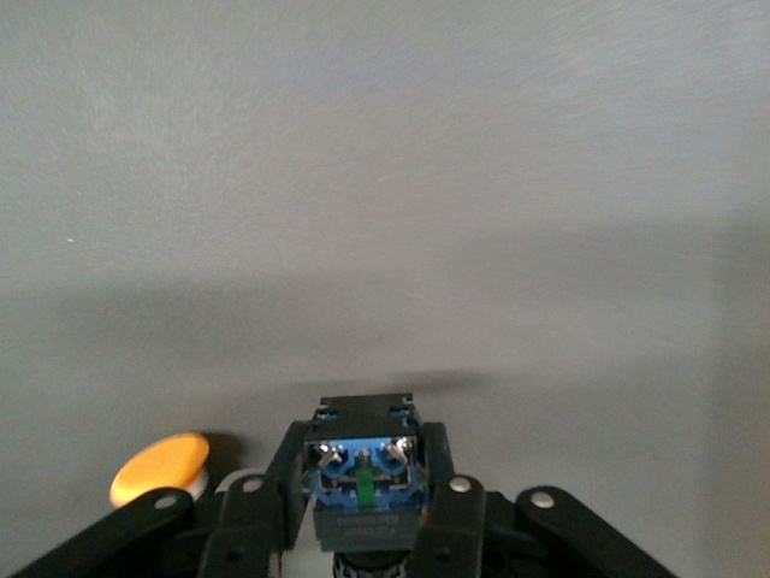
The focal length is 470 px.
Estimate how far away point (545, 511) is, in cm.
10.4
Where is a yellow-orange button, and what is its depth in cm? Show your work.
Position in the image: (172, 463)
Edges: (114, 478), (206, 457)
Apparent span = sqrt((206 - 114)^2 + (478 - 457)^2) = 94 px
True span ≈ 3.8 cm
Distance = focal length * true span / apparent span = 470 * 3.8 / 94 = 19.0 cm
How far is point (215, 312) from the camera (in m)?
0.198
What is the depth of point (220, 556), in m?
0.087
